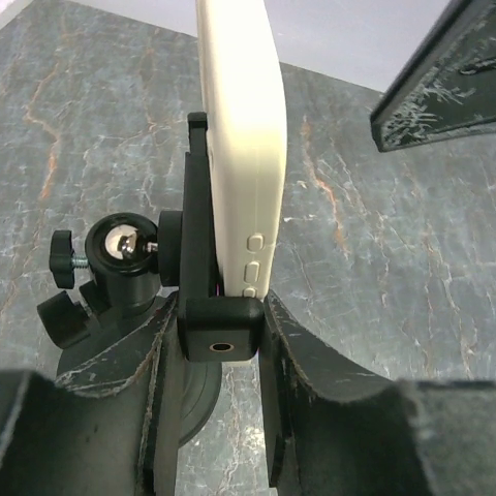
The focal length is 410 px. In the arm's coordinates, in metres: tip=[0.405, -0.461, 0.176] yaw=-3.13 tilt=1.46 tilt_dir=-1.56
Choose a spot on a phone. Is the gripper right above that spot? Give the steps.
Phone: pixel (239, 62)
Where the gripper would land: (223, 300)
Offset right in the picture ≈ -0.003 m
Offset up in the picture ≈ 0.000 m
Picture right, in the arm's axes = (cos(yaw), sin(yaw)) = (cos(-3.13), sin(-3.13)) = (-1.000, -0.012)
Picture up, in the arm's axes = (-sin(yaw), cos(yaw)) = (0.012, -1.000)
Move = offset right * picture right + offset up * picture up = -0.003 * (-1.000, -0.012) + 0.000 * (0.012, -1.000) = (0.003, 0.000) m
Goal = tip + move = (0.405, -0.461) + (0.003, 0.000) = (0.408, -0.461) m
Distance to move = sqrt(0.003^2 + 0.000^2) = 0.003 m
Lined up (within 0.02 m)? 0.003 < 0.02, so yes
